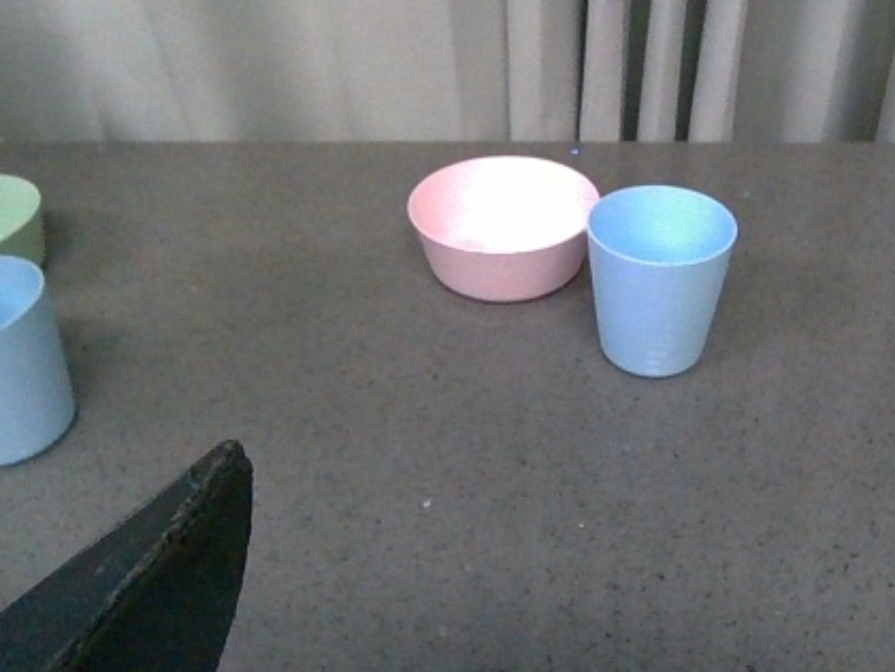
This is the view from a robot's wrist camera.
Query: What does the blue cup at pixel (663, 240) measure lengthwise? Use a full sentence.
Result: The true length of the blue cup at pixel (663, 240), not its pixel size, is 0.104m.
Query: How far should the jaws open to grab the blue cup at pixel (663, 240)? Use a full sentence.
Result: The physical width of the blue cup at pixel (663, 240) comes out to 0.066m.
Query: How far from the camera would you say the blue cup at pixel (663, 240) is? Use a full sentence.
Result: Along the camera's viewing axis, the blue cup at pixel (663, 240) is 0.477m out.
